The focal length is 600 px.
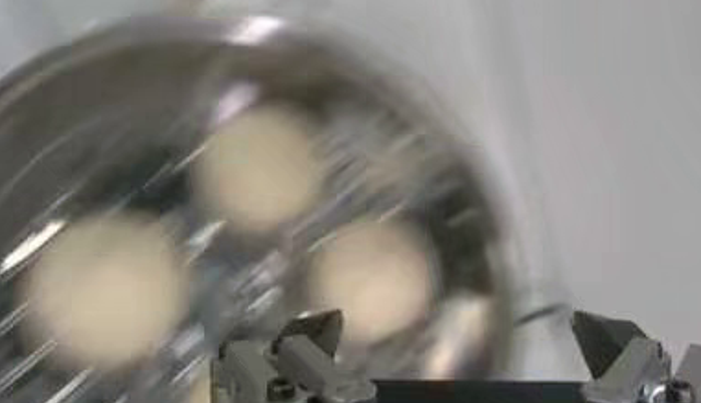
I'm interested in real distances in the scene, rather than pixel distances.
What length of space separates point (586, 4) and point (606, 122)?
13.8cm

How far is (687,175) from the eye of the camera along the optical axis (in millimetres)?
471

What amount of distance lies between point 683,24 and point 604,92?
0.110 meters

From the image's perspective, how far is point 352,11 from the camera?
636 mm

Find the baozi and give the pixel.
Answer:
(109, 287)

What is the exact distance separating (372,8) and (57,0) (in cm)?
29.4

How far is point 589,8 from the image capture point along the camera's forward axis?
0.607 m

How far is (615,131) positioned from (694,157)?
10.5 cm

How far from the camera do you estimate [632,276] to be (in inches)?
20.67

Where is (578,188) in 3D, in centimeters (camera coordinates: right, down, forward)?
(24.1, -1.3, 60.8)

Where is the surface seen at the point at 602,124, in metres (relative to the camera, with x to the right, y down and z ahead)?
(0.255, -0.078, 0.578)

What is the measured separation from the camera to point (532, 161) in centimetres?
63.1

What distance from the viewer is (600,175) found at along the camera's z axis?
0.577m

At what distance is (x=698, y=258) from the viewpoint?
45.3 cm

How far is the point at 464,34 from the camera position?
26.34 inches
